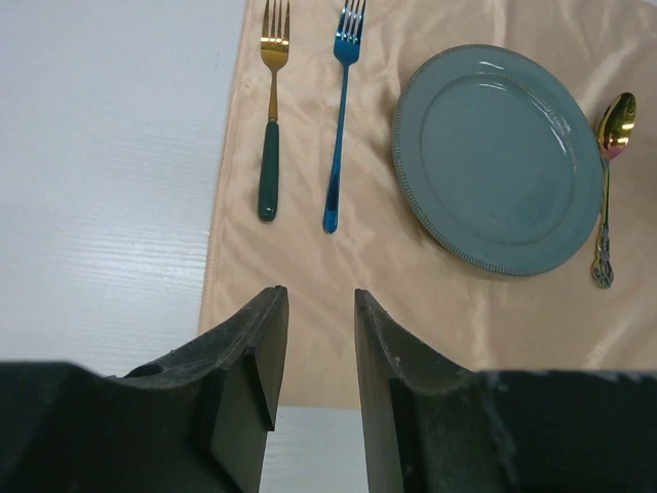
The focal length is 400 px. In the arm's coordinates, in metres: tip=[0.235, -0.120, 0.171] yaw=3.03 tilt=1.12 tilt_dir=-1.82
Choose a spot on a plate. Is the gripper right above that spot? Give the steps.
Plate: pixel (496, 154)
Spot straight below the gripper: (270, 314)
Error right in the image ≈ 0.201 m
Error up in the image ≈ 0.152 m
Image right, in the arm's axes = (cos(yaw), sin(yaw)) = (cos(3.03), sin(3.03)) = (-0.994, 0.111)
Image up, in the arm's axes = (-sin(yaw), cos(yaw)) = (-0.111, -0.994)
Move = error right * image right + error up * image up = 0.201 * (-0.994, 0.111) + 0.152 * (-0.111, -0.994) = (-0.217, -0.129) m
Target = tip + move = (0.235, -0.120) + (-0.217, -0.129) = (0.018, -0.249) m
Distance to move = sqrt((-0.217)^2 + (-0.129)^2) = 0.252 m
Lined up (within 0.02 m)? 0.252 >= 0.02, so no
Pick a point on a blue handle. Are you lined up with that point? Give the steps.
Blue handle: pixel (334, 184)
Spot straight below the gripper: (270, 314)
Error right in the image ≈ 0.046 m
Error up in the image ≈ 0.107 m
Image right, in the arm's axes = (cos(yaw), sin(yaw)) = (cos(3.03), sin(3.03)) = (-0.994, 0.111)
Image up, in the arm's axes = (-sin(yaw), cos(yaw)) = (-0.111, -0.994)
Move = error right * image right + error up * image up = 0.046 * (-0.994, 0.111) + 0.107 * (-0.111, -0.994) = (-0.058, -0.101) m
Target = tip + move = (0.235, -0.120) + (-0.058, -0.101) = (0.177, -0.221) m
Distance to move = sqrt((-0.058)^2 + (-0.101)^2) = 0.116 m
Lined up (within 0.02 m)? 0.116 >= 0.02, so no
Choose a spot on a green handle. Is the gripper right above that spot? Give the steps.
Green handle: pixel (268, 194)
Spot straight below the gripper: (270, 314)
Error right in the image ≈ -0.007 m
Error up in the image ≈ 0.091 m
Image right, in the arm's axes = (cos(yaw), sin(yaw)) = (cos(3.03), sin(3.03)) = (-0.994, 0.111)
Image up, in the arm's axes = (-sin(yaw), cos(yaw)) = (-0.111, -0.994)
Move = error right * image right + error up * image up = -0.007 * (-0.994, 0.111) + 0.091 * (-0.111, -0.994) = (-0.003, -0.091) m
Target = tip + move = (0.235, -0.120) + (-0.003, -0.091) = (0.232, -0.211) m
Distance to move = sqrt((-0.003)^2 + (-0.091)^2) = 0.091 m
Lined up (within 0.02 m)? 0.091 >= 0.02, so no
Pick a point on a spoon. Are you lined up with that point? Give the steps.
Spoon: pixel (614, 127)
Spot straight below the gripper: (270, 314)
Error right in the image ≈ 0.337 m
Error up in the image ≈ 0.196 m
Image right, in the arm's axes = (cos(yaw), sin(yaw)) = (cos(3.03), sin(3.03)) = (-0.994, 0.111)
Image up, in the arm's axes = (-sin(yaw), cos(yaw)) = (-0.111, -0.994)
Move = error right * image right + error up * image up = 0.337 * (-0.994, 0.111) + 0.196 * (-0.111, -0.994) = (-0.357, -0.157) m
Target = tip + move = (0.235, -0.120) + (-0.357, -0.157) = (-0.122, -0.277) m
Distance to move = sqrt((-0.357)^2 + (-0.157)^2) = 0.390 m
Lined up (within 0.02 m)? 0.390 >= 0.02, so no
